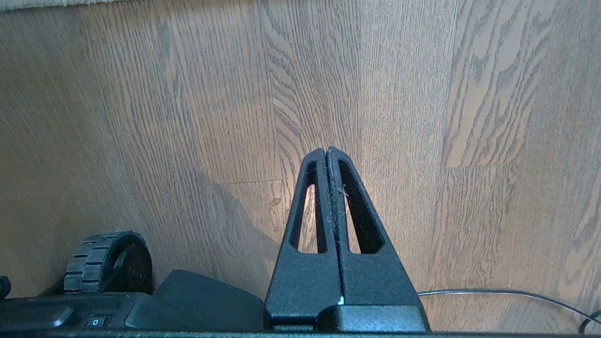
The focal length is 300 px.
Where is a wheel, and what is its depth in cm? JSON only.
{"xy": [109, 268], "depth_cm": 44.1}
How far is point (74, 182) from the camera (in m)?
0.499
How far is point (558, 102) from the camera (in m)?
0.434
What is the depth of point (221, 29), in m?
0.402
